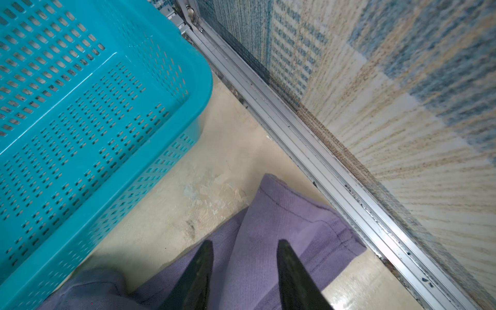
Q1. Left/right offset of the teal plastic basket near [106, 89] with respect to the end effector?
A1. left 20.7 cm

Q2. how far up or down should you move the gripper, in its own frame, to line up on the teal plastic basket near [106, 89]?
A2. up 5.2 cm

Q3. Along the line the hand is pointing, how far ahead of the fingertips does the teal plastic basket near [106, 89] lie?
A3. 20.4 cm

